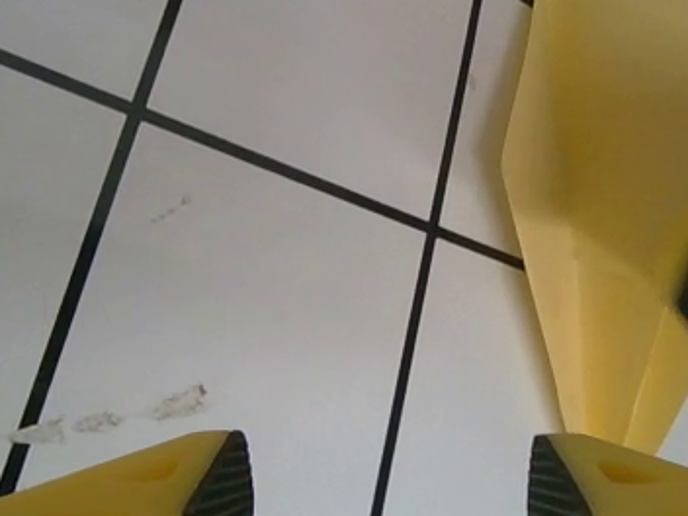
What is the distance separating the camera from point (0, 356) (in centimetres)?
18.7

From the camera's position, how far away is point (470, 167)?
261 mm

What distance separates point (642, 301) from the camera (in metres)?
0.27

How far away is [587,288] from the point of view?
10.95 inches

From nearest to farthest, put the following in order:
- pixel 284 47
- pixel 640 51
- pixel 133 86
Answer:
pixel 133 86
pixel 284 47
pixel 640 51

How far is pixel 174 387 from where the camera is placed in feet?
0.68

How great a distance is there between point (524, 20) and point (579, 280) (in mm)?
99

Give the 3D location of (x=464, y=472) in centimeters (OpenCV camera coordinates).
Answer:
(3.8, 6.6, 24.7)

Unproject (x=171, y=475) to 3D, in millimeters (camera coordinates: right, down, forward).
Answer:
(-17, 22, 82)

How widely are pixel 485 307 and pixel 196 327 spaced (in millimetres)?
98

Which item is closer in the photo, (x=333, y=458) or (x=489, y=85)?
(x=333, y=458)

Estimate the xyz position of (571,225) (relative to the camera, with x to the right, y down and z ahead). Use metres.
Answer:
(0.083, -0.012, 0.279)

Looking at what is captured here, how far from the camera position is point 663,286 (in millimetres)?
270

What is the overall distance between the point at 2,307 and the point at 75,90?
0.06 meters

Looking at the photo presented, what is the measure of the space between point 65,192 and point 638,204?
0.630 feet

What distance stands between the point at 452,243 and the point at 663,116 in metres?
0.10

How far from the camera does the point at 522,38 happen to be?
280 mm

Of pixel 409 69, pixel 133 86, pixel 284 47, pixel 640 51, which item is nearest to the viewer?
pixel 133 86

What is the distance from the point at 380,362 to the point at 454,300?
3.4 cm

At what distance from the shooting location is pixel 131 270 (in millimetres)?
203

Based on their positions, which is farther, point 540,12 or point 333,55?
point 540,12

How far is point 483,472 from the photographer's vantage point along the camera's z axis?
0.25 metres

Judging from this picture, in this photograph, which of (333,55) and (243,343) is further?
(333,55)
